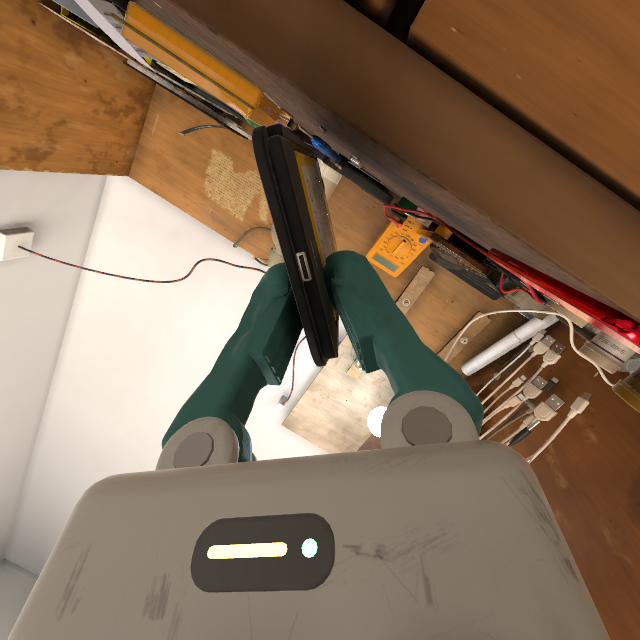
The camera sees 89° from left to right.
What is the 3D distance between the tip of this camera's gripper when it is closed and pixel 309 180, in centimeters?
3.9

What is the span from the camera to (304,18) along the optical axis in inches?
4.16

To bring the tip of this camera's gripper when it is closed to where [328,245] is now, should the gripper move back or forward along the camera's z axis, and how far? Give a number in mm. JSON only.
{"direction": "forward", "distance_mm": 32}

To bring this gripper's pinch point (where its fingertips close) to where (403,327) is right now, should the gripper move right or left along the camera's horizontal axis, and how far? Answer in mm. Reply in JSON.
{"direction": "right", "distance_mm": 23}

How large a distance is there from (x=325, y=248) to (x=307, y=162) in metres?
0.03

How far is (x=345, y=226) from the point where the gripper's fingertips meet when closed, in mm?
499

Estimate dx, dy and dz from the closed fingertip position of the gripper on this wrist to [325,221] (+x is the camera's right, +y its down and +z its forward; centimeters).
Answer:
(0.3, -3.5, 4.1)

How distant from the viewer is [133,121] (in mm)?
557

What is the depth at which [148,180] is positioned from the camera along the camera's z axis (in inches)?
24.32

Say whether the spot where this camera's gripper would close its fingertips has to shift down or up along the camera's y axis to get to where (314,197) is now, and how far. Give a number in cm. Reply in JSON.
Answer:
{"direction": "up", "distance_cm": 3.5}

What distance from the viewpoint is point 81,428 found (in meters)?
0.92

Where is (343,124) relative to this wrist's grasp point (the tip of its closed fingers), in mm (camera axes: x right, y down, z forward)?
(10, -60, 2)

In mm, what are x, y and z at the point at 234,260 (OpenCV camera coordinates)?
(-175, -122, 667)

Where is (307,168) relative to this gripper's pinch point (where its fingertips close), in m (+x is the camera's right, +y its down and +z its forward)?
(-0.004, -0.044, 0.003)

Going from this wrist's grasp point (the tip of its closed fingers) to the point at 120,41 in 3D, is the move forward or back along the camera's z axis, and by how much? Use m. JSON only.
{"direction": "forward", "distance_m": 0.112}

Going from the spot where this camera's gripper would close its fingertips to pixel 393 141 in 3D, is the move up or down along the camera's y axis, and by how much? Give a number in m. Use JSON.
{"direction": "up", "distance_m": 0.048}

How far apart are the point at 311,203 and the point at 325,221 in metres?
0.05

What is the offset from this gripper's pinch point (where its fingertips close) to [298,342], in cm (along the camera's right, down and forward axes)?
(-4.7, 6.4, 59.3)

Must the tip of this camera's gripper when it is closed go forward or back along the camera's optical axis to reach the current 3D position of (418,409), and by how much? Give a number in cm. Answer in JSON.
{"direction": "back", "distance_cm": 5.6}

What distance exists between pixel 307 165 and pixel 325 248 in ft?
0.11
